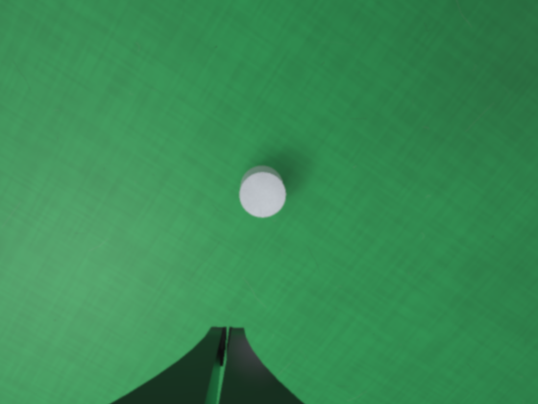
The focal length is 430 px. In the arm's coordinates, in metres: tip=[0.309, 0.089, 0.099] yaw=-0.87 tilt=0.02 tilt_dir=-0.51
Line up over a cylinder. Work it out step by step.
Cylinder: at (262, 191)
Spot straight below the gripper: (238, 232)
Error right in the picture ≈ 0.014 m
Error up in the picture ≈ 0.032 m
Picture right, in the arm's axes = (cos(yaw), sin(yaw)) = (cos(-0.87), sin(-0.87)) = (0.645, -0.764)
Picture up, in the arm's axes = (-sin(yaw), cos(yaw)) = (0.764, 0.645)
Move = error right × picture right + error up × picture up = 0.014 × (0.645, -0.764) + 0.032 × (0.764, 0.645) = (0.033, 0.010) m
Target = tip + move = (0.309, 0.089) + (0.033, 0.010) = (0.342, 0.099) m
Distance to move = √(0.033² + 0.010²) = 0.034 m
Lined up before moving (within 0.02 m)? 0.034 ≥ 0.02, so no
